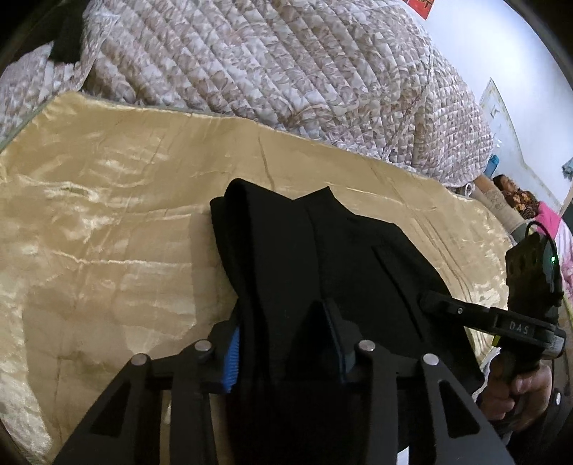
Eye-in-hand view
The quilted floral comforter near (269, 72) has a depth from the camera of 333 millimeters.
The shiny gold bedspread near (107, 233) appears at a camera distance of 132 millimeters.
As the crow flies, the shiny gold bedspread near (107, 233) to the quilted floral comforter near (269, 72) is 403 millimeters.
